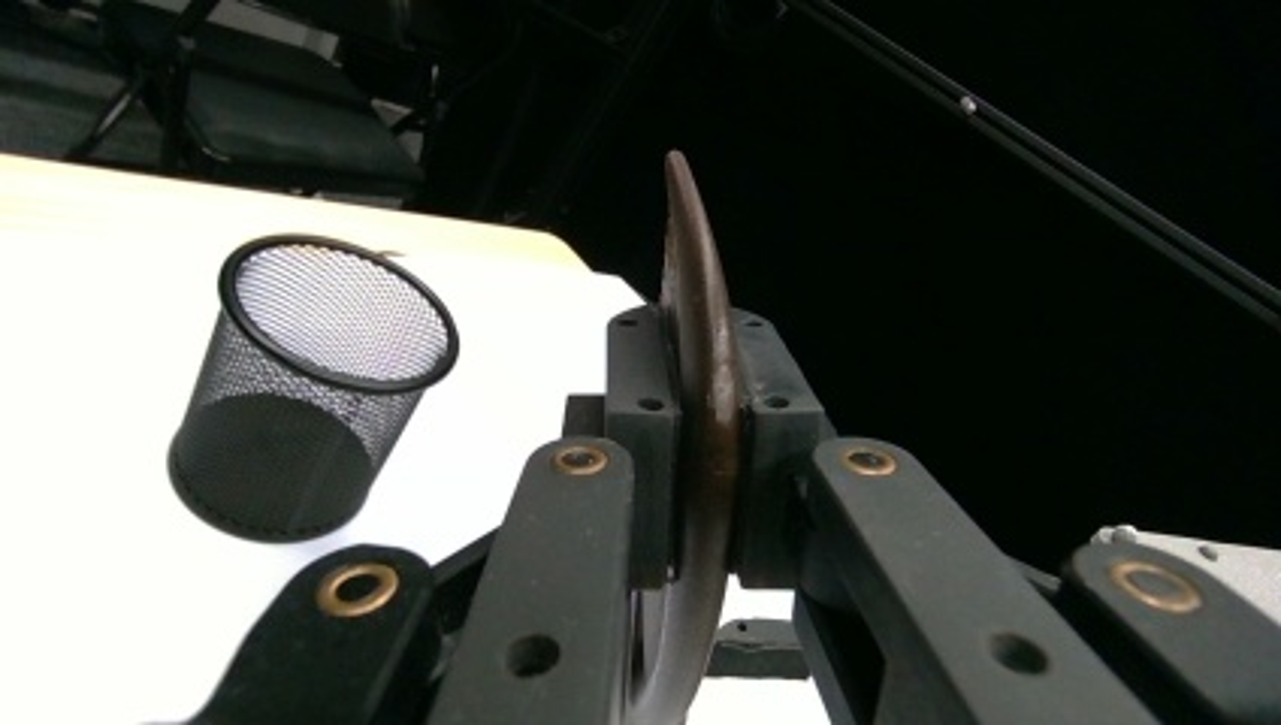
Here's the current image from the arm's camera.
What is the longest measurement of the cup?
Around 12.7 cm.
Please report the distance between the lens and the cup.
Around 29.3 cm.
